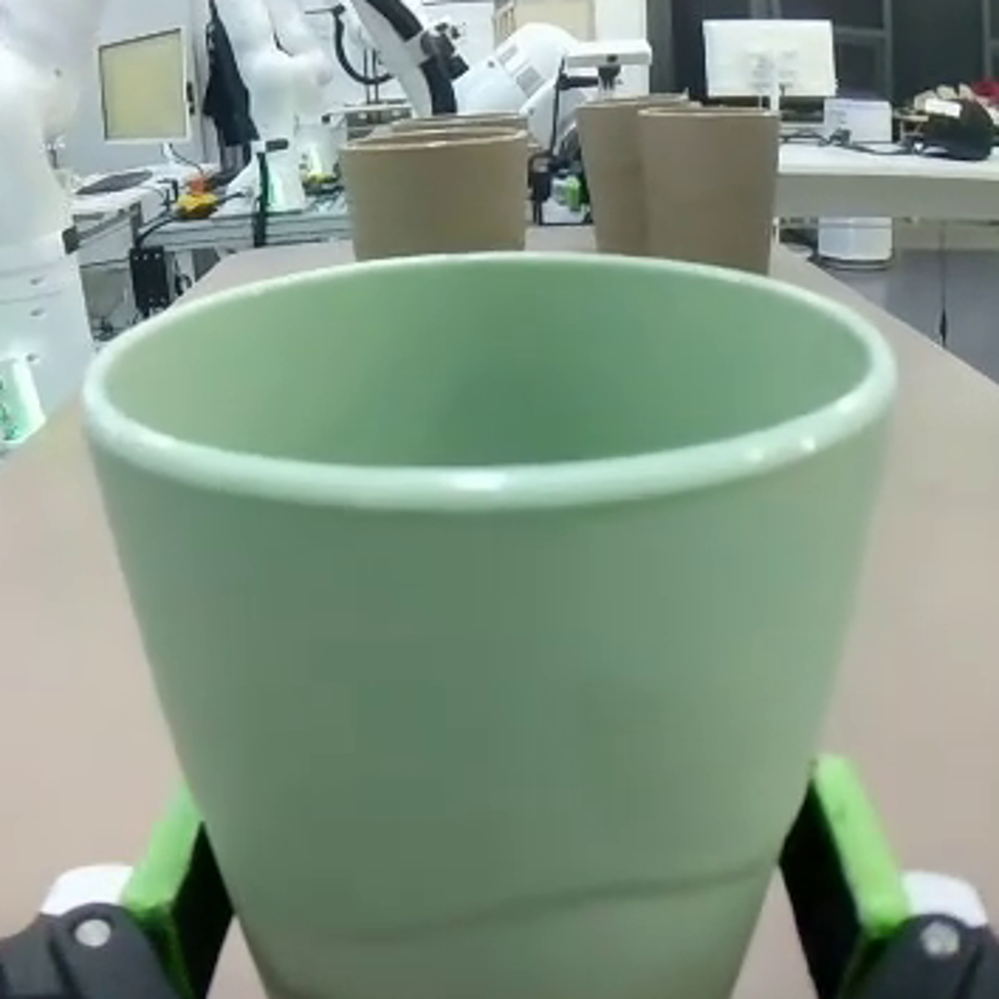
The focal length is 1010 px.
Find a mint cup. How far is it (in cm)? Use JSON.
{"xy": [492, 534], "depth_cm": 6.2}
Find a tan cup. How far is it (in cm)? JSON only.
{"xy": [430, 196], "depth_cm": 42.2}
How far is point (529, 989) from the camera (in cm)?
8.1
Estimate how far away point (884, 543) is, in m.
0.390
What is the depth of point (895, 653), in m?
0.317
